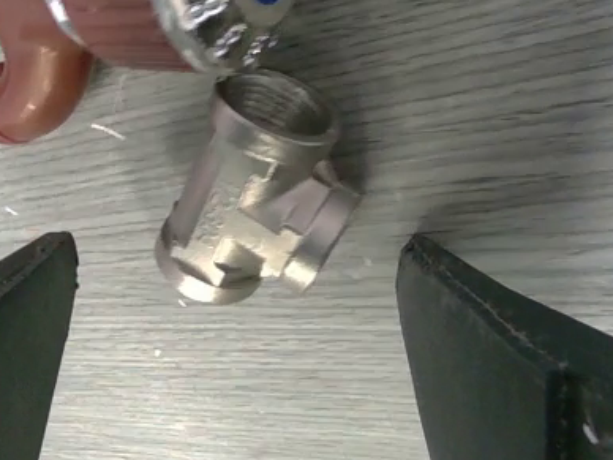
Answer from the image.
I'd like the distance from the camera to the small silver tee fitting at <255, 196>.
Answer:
13.3 centimeters
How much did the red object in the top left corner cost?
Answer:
The photo doesn't show what it cost, so I can't tell.
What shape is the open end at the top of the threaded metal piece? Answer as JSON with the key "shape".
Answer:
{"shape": "round"}
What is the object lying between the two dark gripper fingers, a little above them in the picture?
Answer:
It is a metal tee pipe fitting.
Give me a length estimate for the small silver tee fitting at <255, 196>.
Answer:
5.0 centimeters
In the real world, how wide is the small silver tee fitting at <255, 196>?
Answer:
3.3 centimeters
